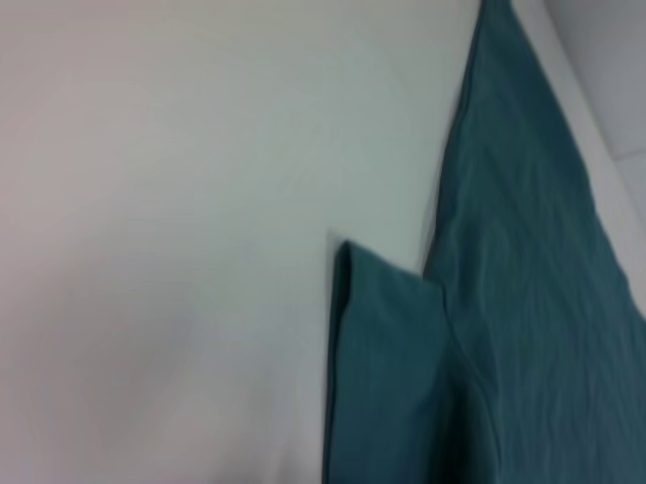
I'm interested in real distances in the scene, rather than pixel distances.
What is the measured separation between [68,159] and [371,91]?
19.7 centimetres

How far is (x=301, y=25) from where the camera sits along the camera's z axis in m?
0.28

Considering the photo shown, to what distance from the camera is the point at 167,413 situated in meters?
0.17

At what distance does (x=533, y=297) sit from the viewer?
1.501 feet

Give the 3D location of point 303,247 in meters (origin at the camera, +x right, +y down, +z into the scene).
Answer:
(-0.005, 0.001, 0.237)

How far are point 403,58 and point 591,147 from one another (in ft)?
1.94

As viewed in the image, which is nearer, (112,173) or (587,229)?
(112,173)

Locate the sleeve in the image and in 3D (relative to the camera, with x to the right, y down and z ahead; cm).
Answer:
[389, 374], at (3.1, 5.5, 26.3)

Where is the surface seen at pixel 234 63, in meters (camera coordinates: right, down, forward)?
(-0.031, -0.069, 0.232)

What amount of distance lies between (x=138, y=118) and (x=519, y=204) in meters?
0.37

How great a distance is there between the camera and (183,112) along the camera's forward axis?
20.1cm

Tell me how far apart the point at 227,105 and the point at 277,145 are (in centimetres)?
2.8

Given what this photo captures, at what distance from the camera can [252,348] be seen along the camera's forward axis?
19.9 centimetres

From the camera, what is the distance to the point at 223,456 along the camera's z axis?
0.18m

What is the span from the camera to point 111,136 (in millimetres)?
175

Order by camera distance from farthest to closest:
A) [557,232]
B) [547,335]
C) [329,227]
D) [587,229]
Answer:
[587,229]
[557,232]
[547,335]
[329,227]

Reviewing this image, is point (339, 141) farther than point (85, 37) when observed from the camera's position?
Yes

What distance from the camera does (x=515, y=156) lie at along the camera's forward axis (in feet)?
1.68
